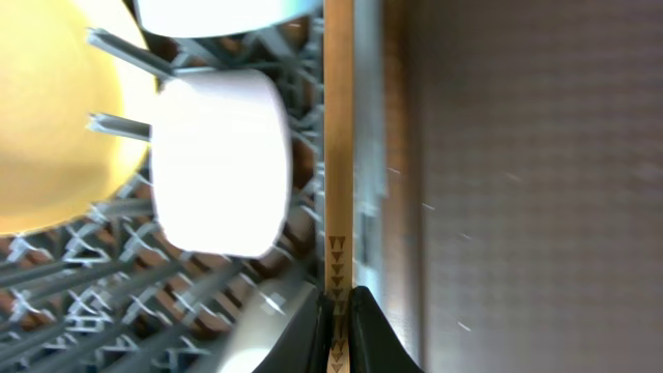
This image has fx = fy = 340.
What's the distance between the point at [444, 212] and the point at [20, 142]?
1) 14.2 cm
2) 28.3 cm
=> 2)
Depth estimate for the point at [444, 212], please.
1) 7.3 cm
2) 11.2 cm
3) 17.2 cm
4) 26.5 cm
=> 4)
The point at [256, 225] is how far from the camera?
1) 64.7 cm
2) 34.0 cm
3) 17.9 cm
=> 3)
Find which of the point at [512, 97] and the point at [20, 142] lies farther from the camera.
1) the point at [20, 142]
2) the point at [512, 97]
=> 2)
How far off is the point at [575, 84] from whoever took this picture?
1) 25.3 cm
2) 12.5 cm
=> 1)
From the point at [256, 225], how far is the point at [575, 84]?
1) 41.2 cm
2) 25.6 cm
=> 2)
